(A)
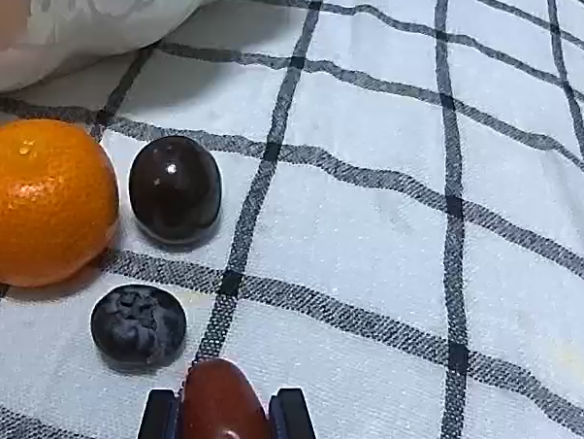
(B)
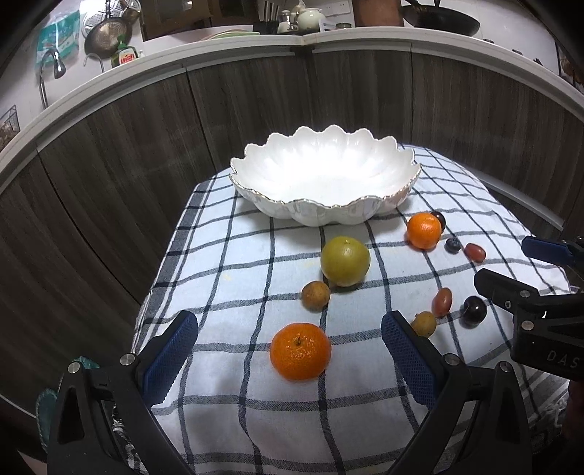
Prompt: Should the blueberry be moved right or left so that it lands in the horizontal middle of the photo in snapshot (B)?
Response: left

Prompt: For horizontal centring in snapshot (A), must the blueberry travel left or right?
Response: right

